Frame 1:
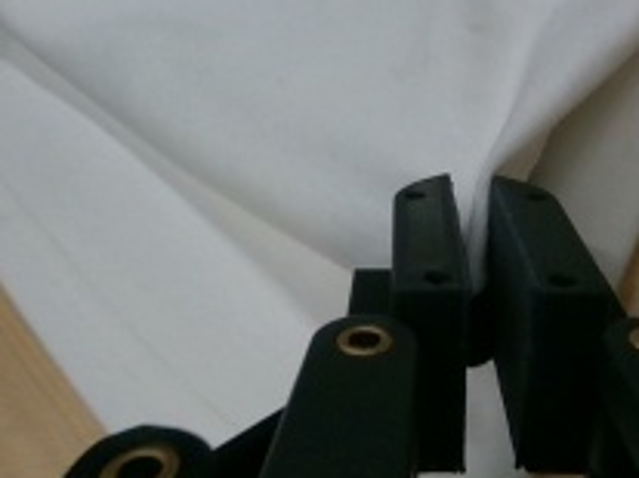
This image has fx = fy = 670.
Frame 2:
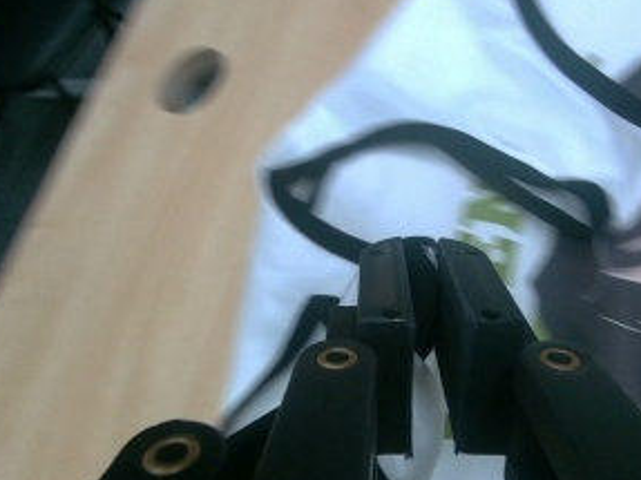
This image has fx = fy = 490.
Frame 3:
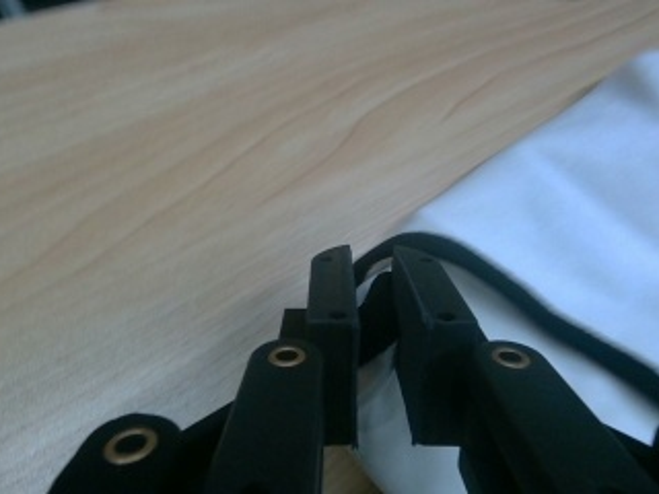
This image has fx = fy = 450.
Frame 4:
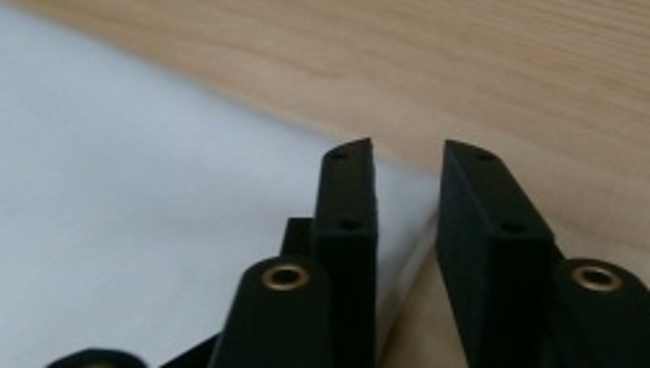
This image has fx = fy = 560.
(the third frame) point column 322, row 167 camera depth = 155 mm
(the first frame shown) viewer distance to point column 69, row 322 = 191 mm
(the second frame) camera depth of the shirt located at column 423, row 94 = 223 mm
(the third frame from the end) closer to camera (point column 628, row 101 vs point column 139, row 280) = point column 628, row 101
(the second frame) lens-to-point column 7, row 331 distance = 296 mm
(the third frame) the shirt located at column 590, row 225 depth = 143 mm
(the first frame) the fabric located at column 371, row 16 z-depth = 181 mm
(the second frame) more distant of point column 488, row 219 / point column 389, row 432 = point column 488, row 219
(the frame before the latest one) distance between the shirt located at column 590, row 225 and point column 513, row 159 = 32 mm
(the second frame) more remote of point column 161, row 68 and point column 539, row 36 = point column 161, row 68
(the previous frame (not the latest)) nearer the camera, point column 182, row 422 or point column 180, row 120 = point column 182, row 422
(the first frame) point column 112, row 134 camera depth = 233 mm
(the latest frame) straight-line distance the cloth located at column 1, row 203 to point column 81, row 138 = 26 mm
